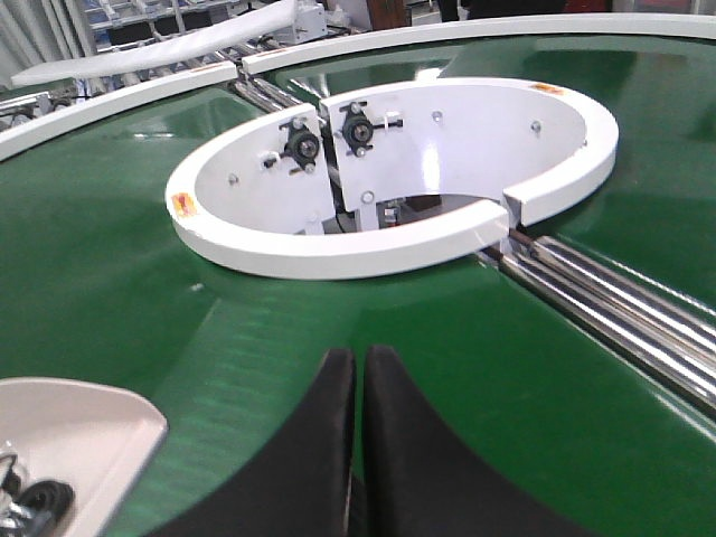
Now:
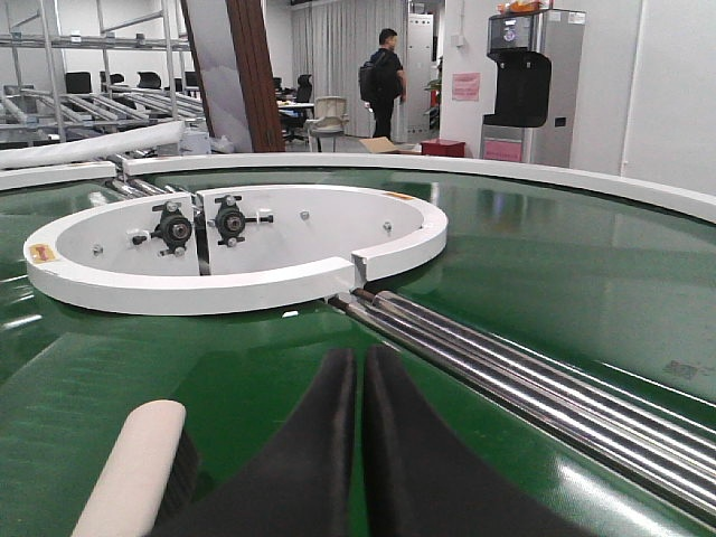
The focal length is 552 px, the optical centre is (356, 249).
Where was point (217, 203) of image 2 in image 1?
[342, 111]
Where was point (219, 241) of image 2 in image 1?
[348, 151]
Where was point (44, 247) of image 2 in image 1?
[184, 197]
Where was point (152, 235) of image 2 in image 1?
[282, 155]
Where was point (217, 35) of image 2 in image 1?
out of view
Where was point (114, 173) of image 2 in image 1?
[236, 75]
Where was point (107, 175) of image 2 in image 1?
[230, 77]
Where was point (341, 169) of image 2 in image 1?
[474, 41]
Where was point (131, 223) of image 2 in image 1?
[260, 146]
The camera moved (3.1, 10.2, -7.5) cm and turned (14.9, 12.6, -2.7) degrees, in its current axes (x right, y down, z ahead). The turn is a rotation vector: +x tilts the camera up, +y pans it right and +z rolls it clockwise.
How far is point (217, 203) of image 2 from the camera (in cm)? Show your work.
In image 1: (342, 111)
Lens distortion: small
With the camera's turn undone = (342, 111) rotated by (-14.9, -12.6, 2.7) degrees = (223, 253)
Shift in y = 253 − 203 = 50 px
Pixels from centre = 253 − 249 = 4 px
Depth = (focal length × move down − pixels from centre × move ahead) ÷ shift = (552 × 10.2 − 4 × (-7.5)) ÷ 50 = (5630.4 − (-30)) ÷ 50 = 5660.4 ÷ 50 = 113.2 cm
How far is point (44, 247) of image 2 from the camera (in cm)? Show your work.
In image 1: (184, 197)
Lens distortion: small
With the camera's turn undone = (184, 197) rotated by (-14.9, -12.6, 2.7) degrees = (35, 332)
Shift in y = 332 − 247 = 85 px
Pixels from centre = 332 − 249 = 83 px
Depth = (focal length × move down − pixels from centre × move ahead) ÷ shift = (552 × 10.2 − 83 × (-7.5)) ÷ 85 = (5630.4 − (-622.5)) ÷ 85 = 6252.9 ÷ 85 = 73.6 cm
